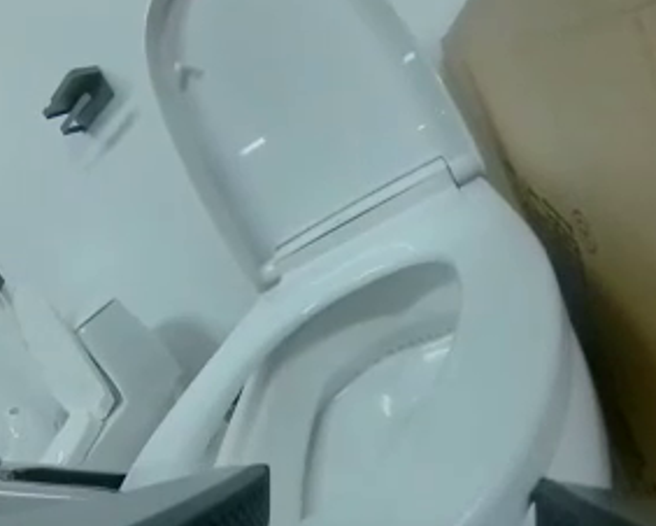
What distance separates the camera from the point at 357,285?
1.321ft

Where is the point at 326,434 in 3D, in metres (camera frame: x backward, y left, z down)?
(-0.413, 0.007, 0.214)

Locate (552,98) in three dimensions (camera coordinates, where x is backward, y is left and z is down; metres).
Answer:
(-0.175, -0.128, -0.102)

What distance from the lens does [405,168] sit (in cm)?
48.8

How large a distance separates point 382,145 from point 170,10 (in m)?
0.408

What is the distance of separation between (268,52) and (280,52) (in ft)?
0.059

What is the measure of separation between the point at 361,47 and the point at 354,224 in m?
0.247

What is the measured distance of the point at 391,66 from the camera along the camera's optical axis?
45.0 cm

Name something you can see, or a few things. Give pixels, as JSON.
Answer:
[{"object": "seat", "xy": [422, 464]}]

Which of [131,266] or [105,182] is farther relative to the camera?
[131,266]

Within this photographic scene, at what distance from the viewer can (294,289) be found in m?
0.486

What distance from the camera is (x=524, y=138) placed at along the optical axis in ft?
0.910

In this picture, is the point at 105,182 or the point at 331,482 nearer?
the point at 331,482

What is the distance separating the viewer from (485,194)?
37.5cm

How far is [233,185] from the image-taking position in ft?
1.838

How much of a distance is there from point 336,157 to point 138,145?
65.3 centimetres

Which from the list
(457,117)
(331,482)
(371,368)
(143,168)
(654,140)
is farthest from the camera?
(143,168)

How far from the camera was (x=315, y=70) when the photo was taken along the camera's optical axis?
48.3cm
